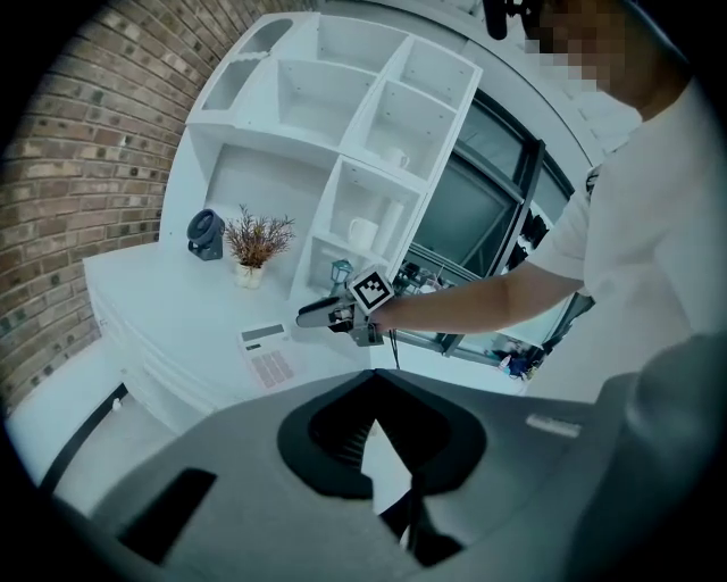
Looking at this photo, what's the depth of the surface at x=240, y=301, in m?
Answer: Depth: 0.450 m.
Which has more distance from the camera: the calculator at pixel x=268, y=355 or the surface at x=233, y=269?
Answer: The surface at x=233, y=269, by depth.
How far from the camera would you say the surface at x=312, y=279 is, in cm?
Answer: Somewhere near 81.8 cm.
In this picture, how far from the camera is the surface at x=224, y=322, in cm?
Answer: Maybe 35.6 cm.
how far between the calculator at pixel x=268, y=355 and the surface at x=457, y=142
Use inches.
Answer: It's about 60.5 in.
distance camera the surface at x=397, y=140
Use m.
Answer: 0.601 m.
